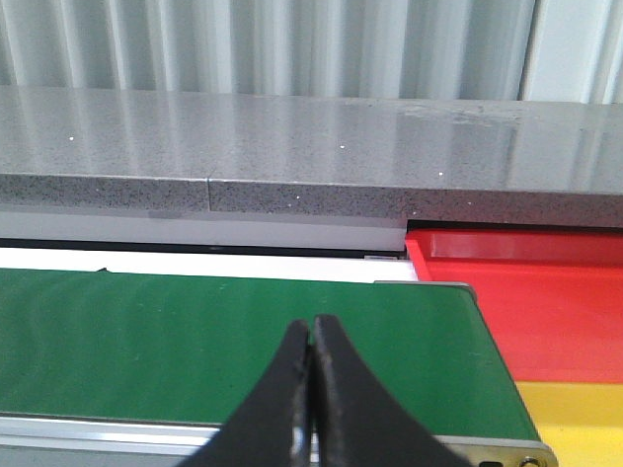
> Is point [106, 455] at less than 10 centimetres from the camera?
no
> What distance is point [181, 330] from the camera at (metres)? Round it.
0.32 metres
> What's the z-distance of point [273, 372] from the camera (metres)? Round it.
0.09 metres
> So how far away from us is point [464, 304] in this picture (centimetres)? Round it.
36 centimetres
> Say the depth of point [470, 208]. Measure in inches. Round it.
21 inches
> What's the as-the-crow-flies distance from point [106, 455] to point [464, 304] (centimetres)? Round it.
25 centimetres
